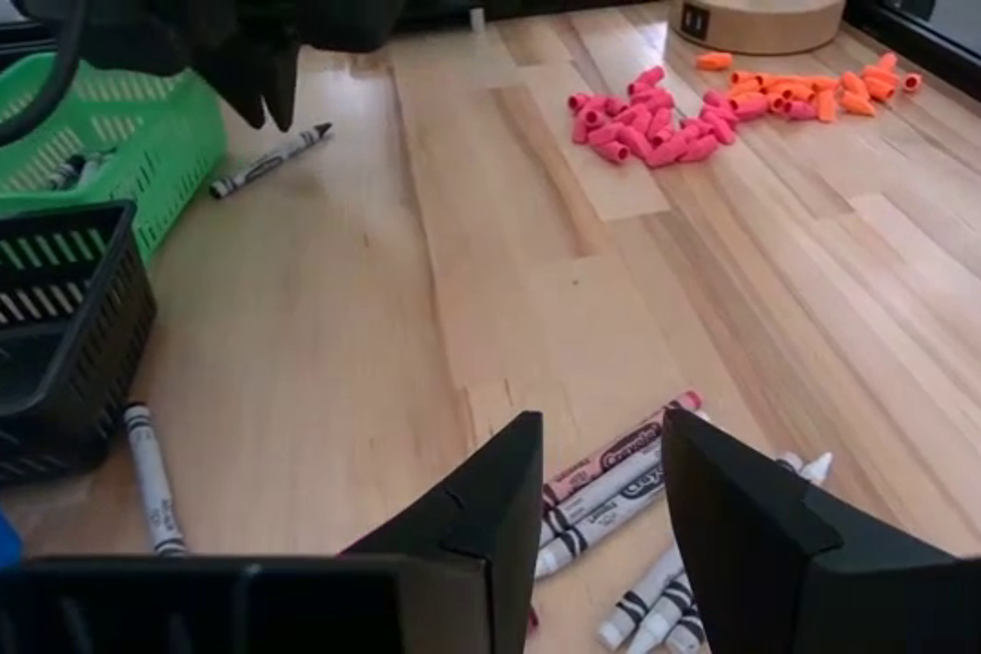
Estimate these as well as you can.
Which side of the frame, right or left, would you cut away to lose the grey crayon seen at (233, 182) while keeping the pink crayon seen at (640, 436)?
=> left
If I nudge the grey crayon seen at (233, 182) horizontally to increase its separation from the gripper, does it move right or left?
=> left
If this photo were rotated 180 degrees, which would then sit nearer the bottom edge, the grey crayon seen at (233, 182) or the pink crayon seen at (640, 436)?
=> the grey crayon
